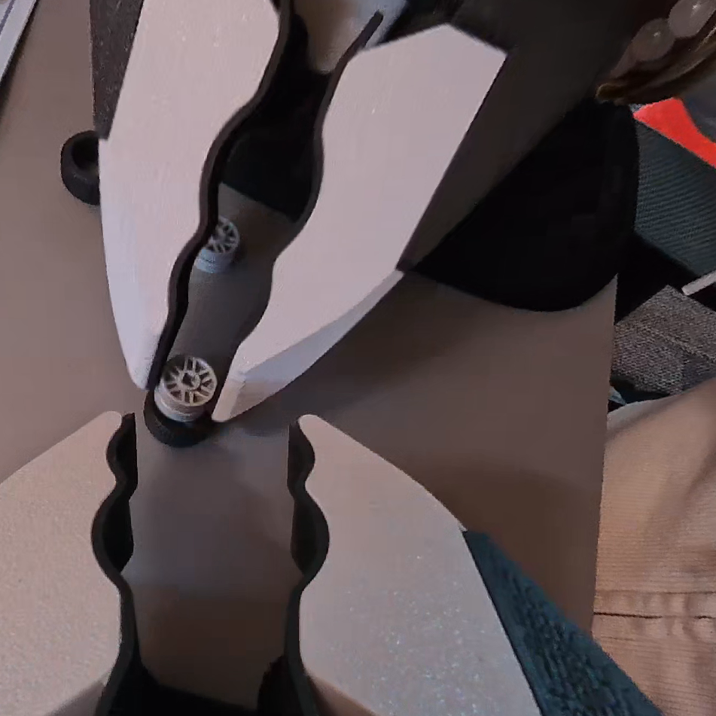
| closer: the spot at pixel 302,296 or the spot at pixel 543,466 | spot at pixel 302,296 |
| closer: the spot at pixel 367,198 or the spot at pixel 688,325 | spot at pixel 367,198 |
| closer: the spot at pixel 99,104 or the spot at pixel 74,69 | spot at pixel 99,104 |
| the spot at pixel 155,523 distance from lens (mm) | 151 |
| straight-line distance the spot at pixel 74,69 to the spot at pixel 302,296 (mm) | 139 |
